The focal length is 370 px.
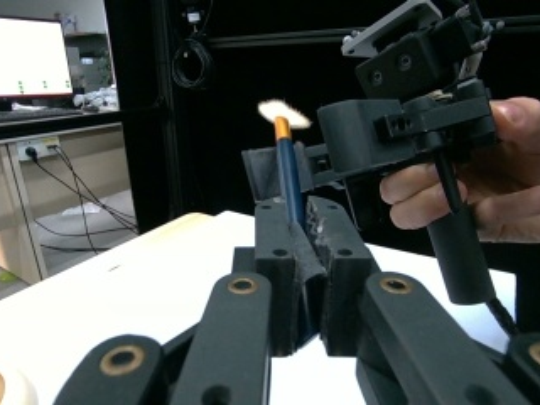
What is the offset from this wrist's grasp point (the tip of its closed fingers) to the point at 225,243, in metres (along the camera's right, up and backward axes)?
(-0.083, -0.062, -0.499)

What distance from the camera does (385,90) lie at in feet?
0.744

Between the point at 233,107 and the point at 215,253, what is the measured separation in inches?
33.96

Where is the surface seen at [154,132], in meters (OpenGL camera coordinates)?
(-0.463, 0.280, -1.459)

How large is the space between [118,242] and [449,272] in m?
2.034

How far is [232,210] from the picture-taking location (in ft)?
4.860

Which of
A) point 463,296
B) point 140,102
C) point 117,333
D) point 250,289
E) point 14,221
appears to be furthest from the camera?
point 14,221

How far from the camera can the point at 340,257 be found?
0.267ft

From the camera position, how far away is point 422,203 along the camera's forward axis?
220 mm

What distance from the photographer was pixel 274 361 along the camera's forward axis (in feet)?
1.205

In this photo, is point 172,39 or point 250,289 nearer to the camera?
point 250,289

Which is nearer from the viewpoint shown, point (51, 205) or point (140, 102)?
point (140, 102)

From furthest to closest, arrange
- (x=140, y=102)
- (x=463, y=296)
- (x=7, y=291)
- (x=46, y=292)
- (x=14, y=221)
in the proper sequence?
(x=7, y=291) → (x=14, y=221) → (x=140, y=102) → (x=46, y=292) → (x=463, y=296)

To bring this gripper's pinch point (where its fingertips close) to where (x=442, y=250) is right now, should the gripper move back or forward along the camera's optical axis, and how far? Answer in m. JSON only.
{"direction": "forward", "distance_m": 0.116}

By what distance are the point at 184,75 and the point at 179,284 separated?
3.432 ft

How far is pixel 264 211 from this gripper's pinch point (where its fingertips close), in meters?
0.012

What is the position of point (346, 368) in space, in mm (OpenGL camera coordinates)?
(75, -162, -357)

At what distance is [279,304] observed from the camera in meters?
0.084

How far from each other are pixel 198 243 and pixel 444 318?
0.571 m

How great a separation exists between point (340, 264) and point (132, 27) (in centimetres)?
147.5

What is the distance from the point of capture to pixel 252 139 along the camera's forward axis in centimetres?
132.2

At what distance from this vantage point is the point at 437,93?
20.5cm

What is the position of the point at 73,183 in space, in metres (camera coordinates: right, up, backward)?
(-0.906, 0.089, -1.671)

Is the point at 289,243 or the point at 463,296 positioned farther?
the point at 463,296

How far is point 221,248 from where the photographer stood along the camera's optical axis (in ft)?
1.953

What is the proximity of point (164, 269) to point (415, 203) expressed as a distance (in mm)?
411

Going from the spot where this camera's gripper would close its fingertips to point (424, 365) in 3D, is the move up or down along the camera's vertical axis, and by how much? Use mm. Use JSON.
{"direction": "down", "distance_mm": 17}
